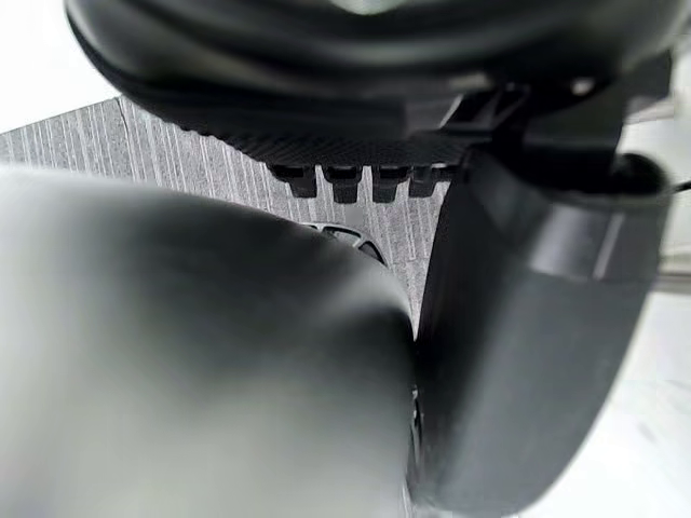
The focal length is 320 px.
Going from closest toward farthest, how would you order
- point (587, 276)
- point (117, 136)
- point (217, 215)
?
1. point (587, 276)
2. point (217, 215)
3. point (117, 136)

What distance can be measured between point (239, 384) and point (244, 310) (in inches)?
0.54

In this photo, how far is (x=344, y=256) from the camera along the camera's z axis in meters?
0.092

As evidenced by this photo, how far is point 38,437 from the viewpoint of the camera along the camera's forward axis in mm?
41

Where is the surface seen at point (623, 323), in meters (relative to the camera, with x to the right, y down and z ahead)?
(0.033, 0.006, 0.041)

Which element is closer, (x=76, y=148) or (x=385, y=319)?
(x=385, y=319)

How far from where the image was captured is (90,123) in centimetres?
62.4

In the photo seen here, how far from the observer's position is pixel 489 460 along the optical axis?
55mm

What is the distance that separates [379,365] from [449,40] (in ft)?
0.189

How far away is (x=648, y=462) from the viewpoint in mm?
268

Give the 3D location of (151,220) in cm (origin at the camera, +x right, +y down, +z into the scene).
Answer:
(-4.4, -1.1, 6.8)

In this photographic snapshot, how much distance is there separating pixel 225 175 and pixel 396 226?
1.112 ft

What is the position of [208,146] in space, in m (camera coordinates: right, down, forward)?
(-0.289, -0.243, 0.609)

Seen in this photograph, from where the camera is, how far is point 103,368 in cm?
4.7

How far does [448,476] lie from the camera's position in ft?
0.190

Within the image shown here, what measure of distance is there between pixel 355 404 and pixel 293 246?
4.3 centimetres

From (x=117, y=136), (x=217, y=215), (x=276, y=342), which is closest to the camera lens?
(x=276, y=342)

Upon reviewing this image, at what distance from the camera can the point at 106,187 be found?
74 mm

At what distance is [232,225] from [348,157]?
3.4cm

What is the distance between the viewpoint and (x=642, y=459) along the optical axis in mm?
271

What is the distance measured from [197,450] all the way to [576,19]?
7.5cm

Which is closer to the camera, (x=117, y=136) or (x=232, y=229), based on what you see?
(x=232, y=229)

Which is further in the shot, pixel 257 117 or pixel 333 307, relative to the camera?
pixel 333 307
